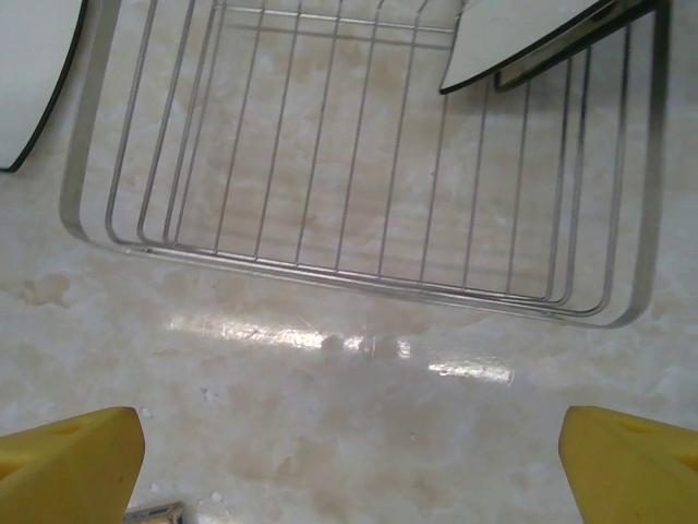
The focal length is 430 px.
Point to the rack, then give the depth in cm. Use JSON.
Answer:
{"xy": [361, 274], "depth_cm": 32.9}

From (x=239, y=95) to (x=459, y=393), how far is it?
294 millimetres

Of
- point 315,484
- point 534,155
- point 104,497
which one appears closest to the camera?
point 104,497

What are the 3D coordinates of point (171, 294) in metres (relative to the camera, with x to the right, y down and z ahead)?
(-0.139, 0.022, 0.336)

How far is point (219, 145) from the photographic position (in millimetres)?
350

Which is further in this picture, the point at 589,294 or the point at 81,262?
the point at 81,262

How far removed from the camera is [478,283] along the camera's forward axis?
1.058 feet

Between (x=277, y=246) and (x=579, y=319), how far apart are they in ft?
0.767

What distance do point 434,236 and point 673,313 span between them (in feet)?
0.599

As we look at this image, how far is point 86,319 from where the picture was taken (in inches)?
13.28

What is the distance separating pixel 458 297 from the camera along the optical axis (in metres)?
0.322

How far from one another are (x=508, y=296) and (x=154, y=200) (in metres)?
0.289

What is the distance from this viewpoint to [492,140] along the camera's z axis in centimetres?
33.6

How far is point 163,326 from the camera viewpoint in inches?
13.09

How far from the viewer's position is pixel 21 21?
37.6cm

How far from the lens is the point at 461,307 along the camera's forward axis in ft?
1.052

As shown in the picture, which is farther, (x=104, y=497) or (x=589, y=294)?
(x=589, y=294)

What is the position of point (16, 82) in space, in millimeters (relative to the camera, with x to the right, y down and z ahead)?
(-288, -160, 369)
